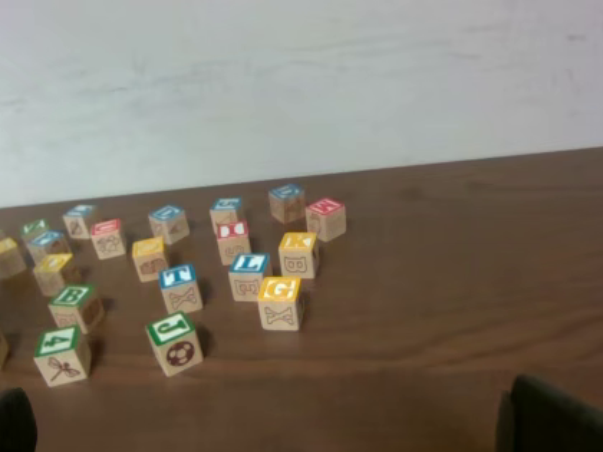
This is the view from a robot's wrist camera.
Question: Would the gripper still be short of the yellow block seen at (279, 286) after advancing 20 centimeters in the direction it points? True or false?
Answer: true

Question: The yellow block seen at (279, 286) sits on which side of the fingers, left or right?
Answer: right

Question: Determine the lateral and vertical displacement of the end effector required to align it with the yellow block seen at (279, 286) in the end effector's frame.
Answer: 1.3 centimeters to the right, 9.8 centimeters down

